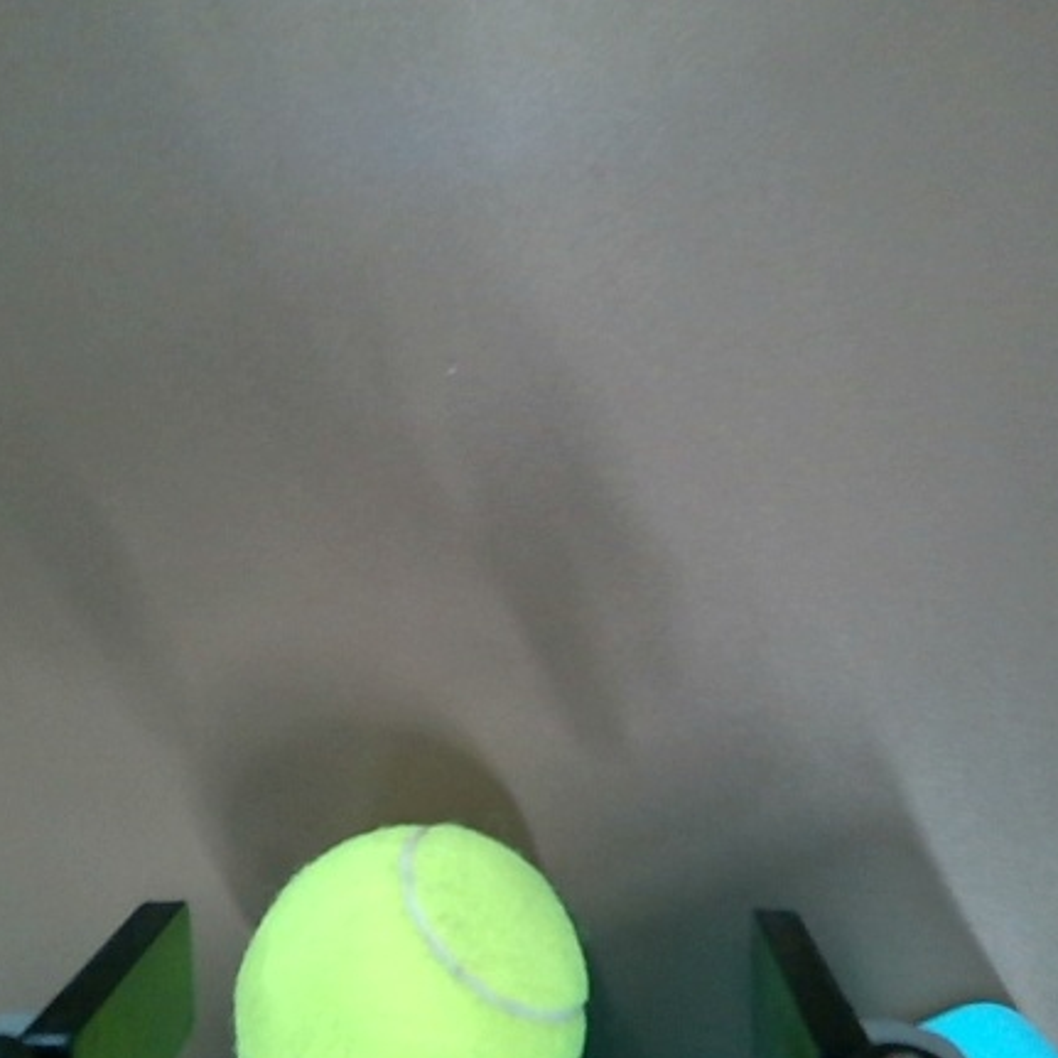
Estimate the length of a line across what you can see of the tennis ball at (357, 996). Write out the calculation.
True span: about 5.9 cm
Edge pixels: (234, 996), (587, 996)
Span in the image = 587 - 234 = 353 px
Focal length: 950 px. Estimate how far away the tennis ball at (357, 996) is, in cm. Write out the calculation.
Distance = focal length * true span / span in the image = 950 * 5.9 / 353 = 15.9 cm
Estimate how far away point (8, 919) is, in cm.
21.4
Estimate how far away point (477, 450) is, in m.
0.195
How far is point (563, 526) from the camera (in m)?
0.198
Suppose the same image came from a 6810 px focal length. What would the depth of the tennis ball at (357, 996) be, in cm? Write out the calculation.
Distance = focal length * true span / span in the image = 6810 * 5.9 / 353 = 113.8 cm
